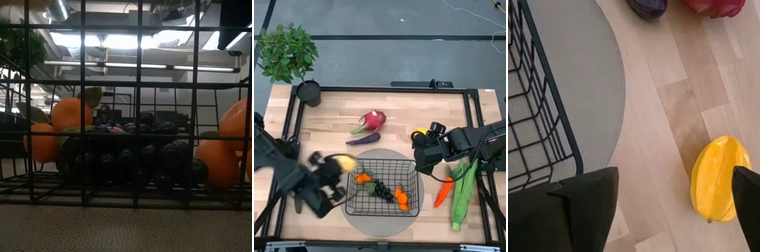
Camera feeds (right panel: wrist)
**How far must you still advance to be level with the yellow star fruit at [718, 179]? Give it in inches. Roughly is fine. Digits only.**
6

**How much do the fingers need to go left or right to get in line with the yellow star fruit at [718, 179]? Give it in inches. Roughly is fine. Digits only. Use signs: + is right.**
3

